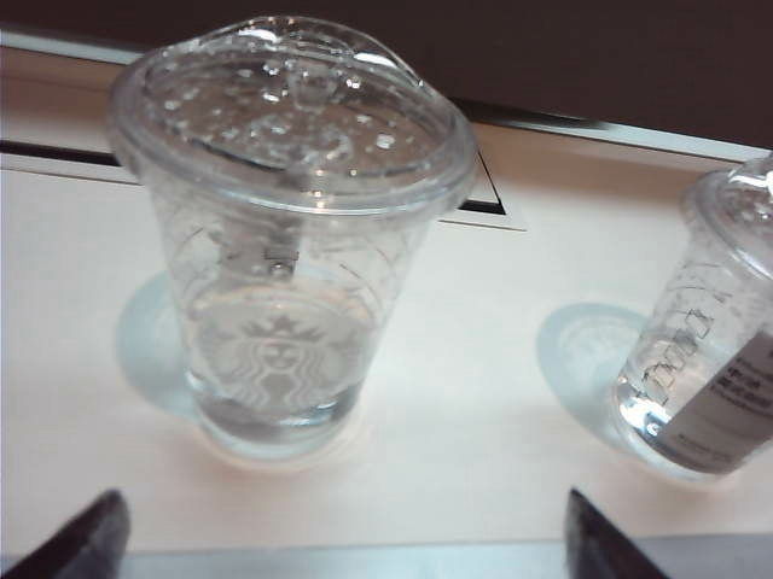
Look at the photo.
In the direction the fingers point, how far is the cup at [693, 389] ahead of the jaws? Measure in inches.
~3.9 inches
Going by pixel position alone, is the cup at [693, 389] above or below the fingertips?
above
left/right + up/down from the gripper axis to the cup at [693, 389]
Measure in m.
right by 0.120 meters / down by 0.053 meters
